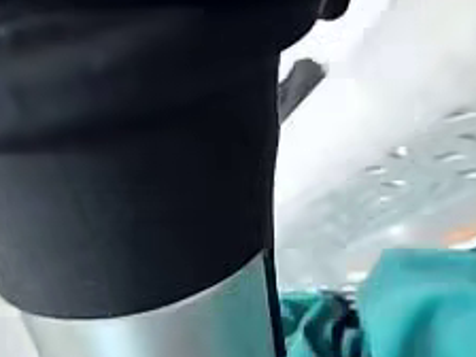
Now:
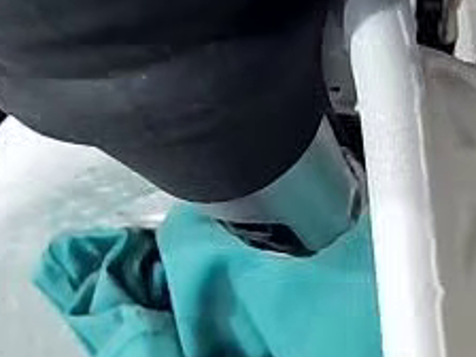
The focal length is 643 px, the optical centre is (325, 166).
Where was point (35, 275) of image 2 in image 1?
hidden
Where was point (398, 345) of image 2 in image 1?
moved
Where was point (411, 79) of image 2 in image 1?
moved
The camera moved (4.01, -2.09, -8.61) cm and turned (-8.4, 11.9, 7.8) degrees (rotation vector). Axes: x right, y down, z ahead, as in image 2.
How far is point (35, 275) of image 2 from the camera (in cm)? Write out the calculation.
In image 1: hidden, so can't triangulate
Depth by eye ≈ 24.9 cm
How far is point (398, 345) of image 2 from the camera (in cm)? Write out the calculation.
In image 1: it moved, so can't triangulate
Depth by eye ≈ 6.8 cm
